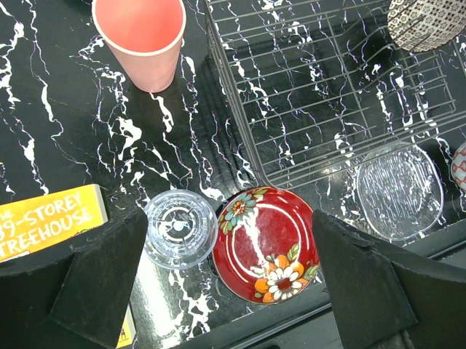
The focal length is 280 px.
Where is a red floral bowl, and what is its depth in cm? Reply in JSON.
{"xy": [266, 258], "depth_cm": 39.6}
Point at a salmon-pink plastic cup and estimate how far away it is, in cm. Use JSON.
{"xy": [143, 30], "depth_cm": 34.4}
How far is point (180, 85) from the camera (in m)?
0.404
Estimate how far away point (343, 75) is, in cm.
45.5
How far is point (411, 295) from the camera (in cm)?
6.8
